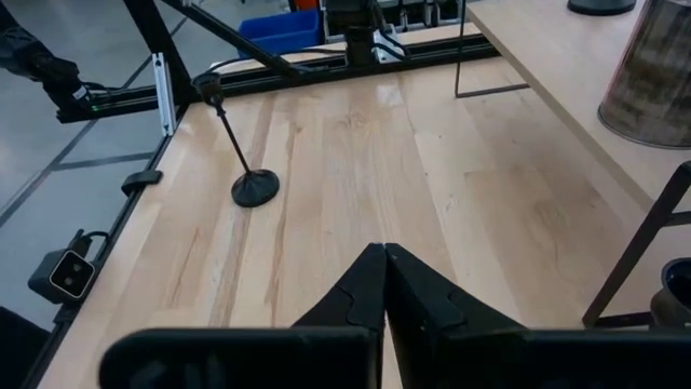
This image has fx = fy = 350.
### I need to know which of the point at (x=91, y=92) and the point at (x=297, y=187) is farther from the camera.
The point at (x=91, y=92)

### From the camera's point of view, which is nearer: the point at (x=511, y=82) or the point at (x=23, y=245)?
The point at (x=511, y=82)

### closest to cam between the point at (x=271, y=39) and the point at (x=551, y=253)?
The point at (x=551, y=253)

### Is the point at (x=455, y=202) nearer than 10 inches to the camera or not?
Nope

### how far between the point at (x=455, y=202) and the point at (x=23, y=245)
90.5 inches

